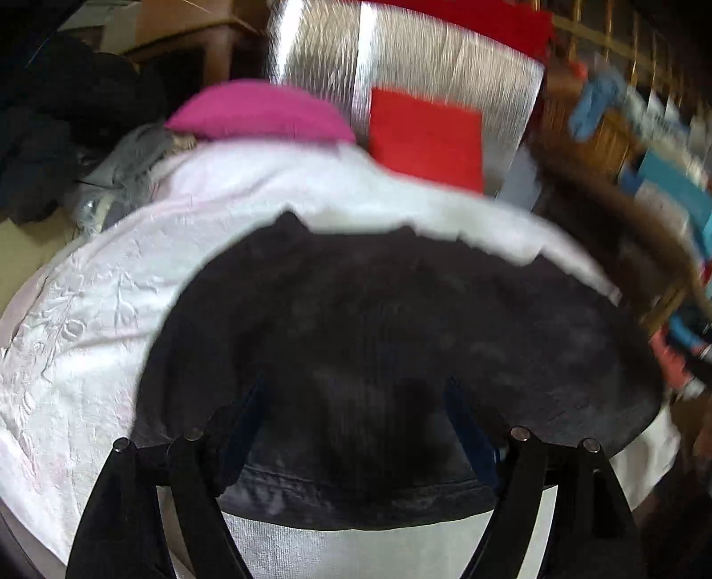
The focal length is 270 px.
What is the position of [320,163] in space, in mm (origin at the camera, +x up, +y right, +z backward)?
(276, -65, -479)

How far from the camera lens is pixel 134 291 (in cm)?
25.5

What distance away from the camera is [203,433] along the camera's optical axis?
0.07 m

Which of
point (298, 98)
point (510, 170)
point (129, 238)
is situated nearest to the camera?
point (129, 238)

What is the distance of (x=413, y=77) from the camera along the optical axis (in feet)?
2.16

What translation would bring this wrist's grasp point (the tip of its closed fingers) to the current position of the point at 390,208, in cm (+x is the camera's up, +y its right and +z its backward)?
(20.8, 6.6, -33.8)

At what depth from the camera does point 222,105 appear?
1.252 feet

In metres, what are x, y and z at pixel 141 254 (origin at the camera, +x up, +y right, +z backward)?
(0.074, -0.310, -0.305)

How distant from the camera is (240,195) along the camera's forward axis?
0.45 metres

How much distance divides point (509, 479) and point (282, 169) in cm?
54.3

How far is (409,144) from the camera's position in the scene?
0.68m

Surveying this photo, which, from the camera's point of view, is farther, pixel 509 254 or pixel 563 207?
pixel 563 207

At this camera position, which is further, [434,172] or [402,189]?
[434,172]

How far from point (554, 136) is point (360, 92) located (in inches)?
27.37

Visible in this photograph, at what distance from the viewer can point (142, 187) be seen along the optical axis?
0.38m

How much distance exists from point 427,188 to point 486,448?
0.62 m

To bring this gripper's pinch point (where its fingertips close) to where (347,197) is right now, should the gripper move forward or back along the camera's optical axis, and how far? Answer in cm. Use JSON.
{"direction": "forward", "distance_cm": 34.5}

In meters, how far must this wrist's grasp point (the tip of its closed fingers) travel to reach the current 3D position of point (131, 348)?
0.23

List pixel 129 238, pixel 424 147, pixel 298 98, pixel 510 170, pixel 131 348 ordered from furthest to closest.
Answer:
1. pixel 510 170
2. pixel 424 147
3. pixel 298 98
4. pixel 129 238
5. pixel 131 348

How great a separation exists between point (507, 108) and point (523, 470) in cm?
109.3

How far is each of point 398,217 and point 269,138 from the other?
31.4cm

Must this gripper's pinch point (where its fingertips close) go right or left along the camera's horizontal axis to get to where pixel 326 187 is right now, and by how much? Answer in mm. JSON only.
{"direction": "left", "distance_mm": 50}

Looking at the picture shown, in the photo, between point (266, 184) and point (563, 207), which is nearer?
point (266, 184)

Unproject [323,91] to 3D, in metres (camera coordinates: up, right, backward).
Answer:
(0.724, -0.103, -0.718)

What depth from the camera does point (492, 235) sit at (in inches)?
18.80

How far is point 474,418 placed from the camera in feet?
0.28

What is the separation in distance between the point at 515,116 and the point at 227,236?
1.02 m
